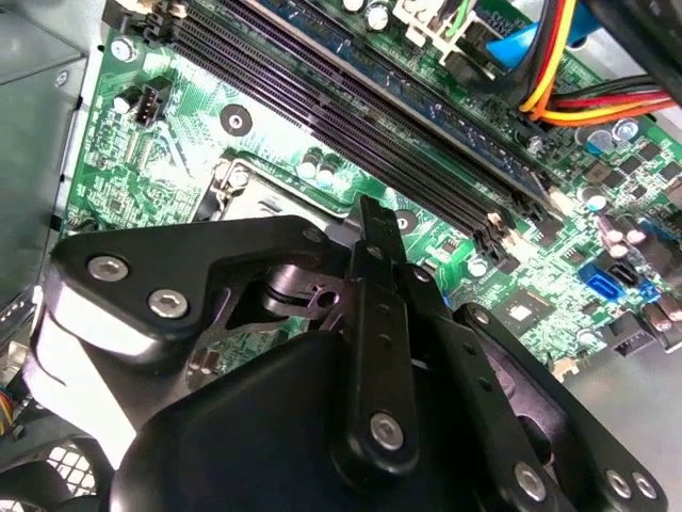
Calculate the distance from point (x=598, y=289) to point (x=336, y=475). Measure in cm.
Straight line: 15.4cm.

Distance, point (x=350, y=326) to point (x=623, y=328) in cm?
Looks like 15.6cm.

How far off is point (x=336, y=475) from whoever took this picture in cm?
Approximately 6.2cm.

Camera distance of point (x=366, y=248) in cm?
The camera is 12.2cm from point (x=366, y=248).

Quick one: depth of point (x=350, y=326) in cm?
I'd say 8.8cm.

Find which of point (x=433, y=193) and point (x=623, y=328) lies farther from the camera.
Point (x=623, y=328) lies farther out.

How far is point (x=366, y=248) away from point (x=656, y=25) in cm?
It's about 8.0cm.

